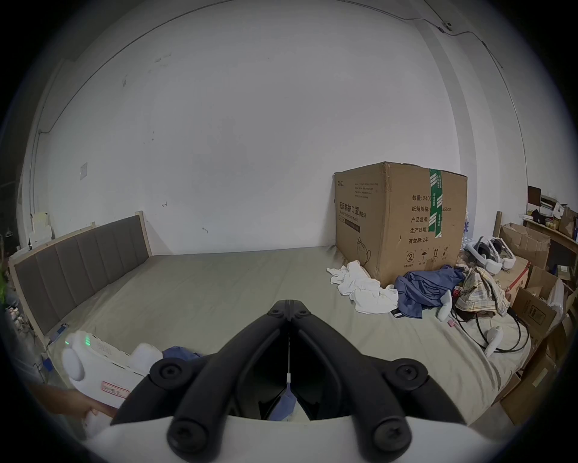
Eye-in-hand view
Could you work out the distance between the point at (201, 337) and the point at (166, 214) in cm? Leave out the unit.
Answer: 105.7
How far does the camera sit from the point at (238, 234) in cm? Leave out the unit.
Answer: 115.7
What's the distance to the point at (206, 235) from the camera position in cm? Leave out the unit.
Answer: 114.9
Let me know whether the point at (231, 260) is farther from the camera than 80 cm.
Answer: Yes
